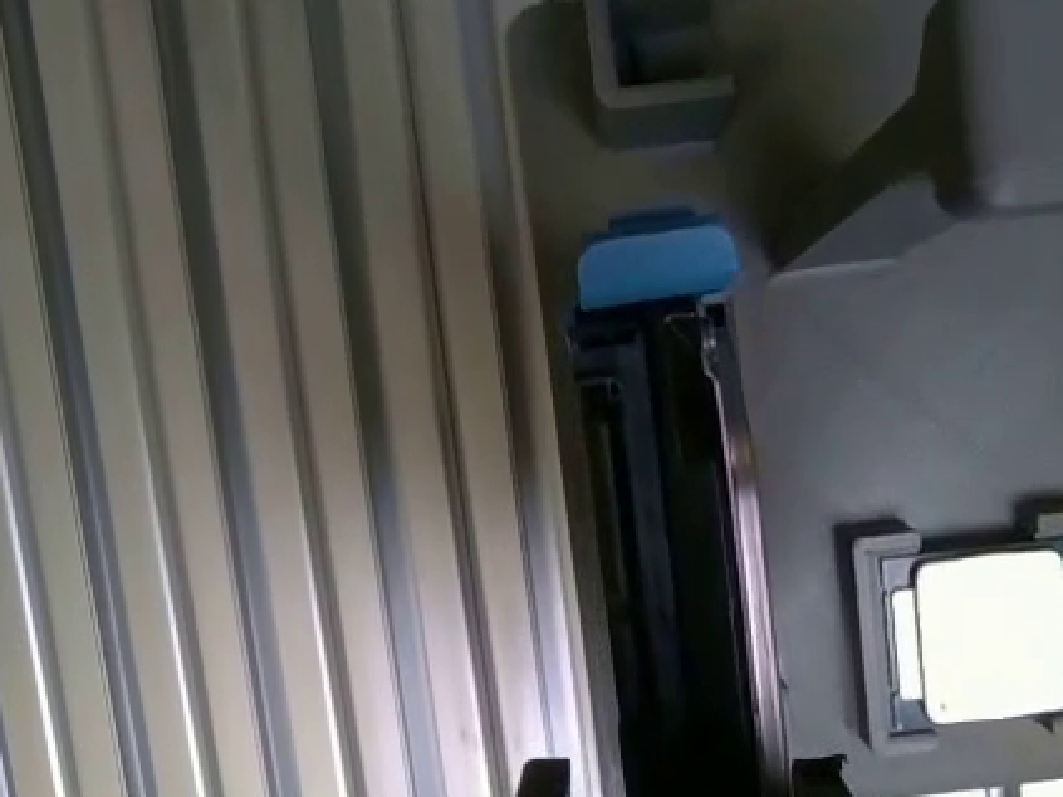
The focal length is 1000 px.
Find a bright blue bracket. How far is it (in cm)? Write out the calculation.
Position in the image: (654, 252)
Edge pixels: (579, 265), (736, 246)
Apparent size = √((736 − 579)² + (265 − 246)²) = 158 px
Real size ≈ 1.7 cm
Distance = focal length × real size ÷ apparent size = 1000 × 1.7 ÷ 158 = 10.8 cm
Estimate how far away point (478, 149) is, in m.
0.263
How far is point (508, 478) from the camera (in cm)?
27.2
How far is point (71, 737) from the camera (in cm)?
27.8
